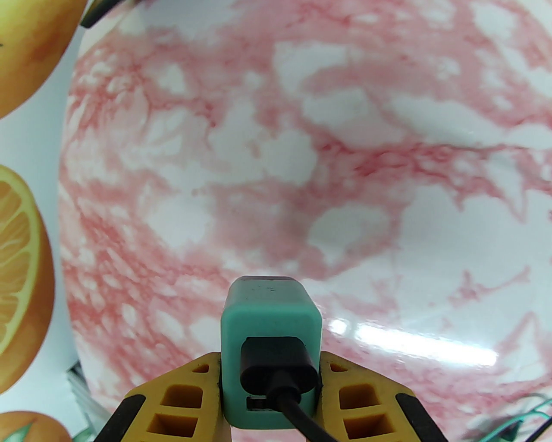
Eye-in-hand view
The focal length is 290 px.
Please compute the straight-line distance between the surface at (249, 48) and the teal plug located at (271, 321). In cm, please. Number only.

13.1

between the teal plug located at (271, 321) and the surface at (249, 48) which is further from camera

surface at (249, 48)

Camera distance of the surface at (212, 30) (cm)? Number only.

13.6

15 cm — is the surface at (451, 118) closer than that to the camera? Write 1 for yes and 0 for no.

1

